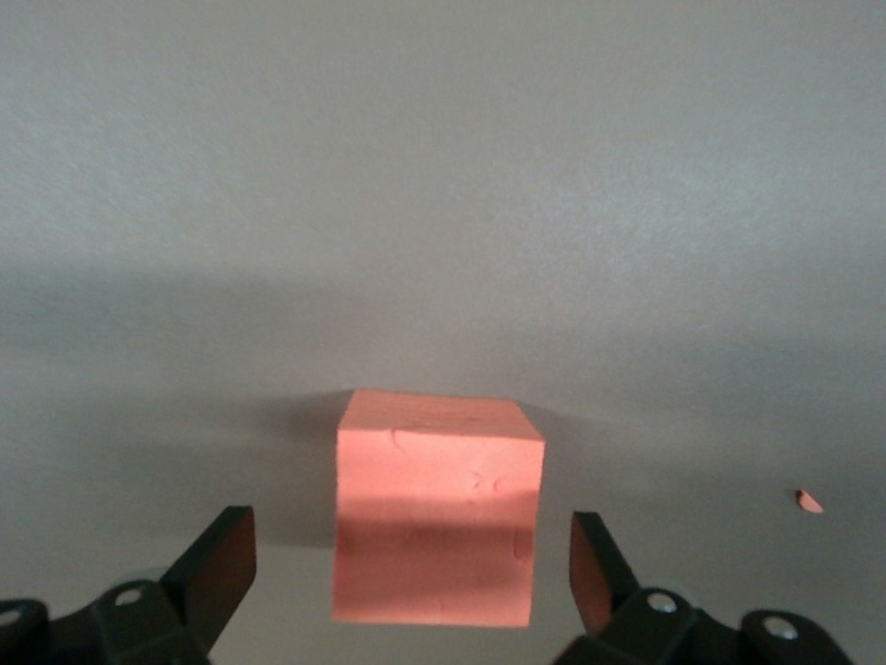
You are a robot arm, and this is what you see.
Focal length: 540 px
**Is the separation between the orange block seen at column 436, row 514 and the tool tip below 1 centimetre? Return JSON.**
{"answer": false}

